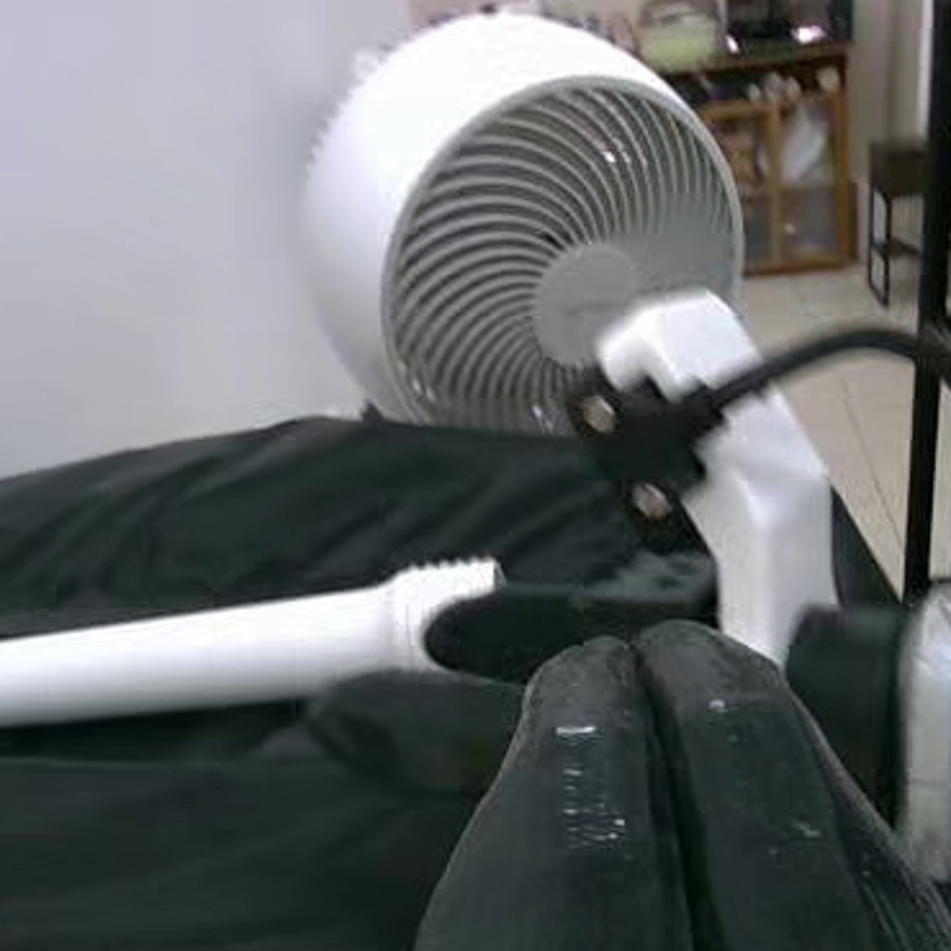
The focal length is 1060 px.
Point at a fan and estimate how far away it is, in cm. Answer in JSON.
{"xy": [515, 219], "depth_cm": 56.9}
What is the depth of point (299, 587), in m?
0.41
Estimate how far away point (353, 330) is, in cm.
57.7
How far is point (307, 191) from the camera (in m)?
0.58
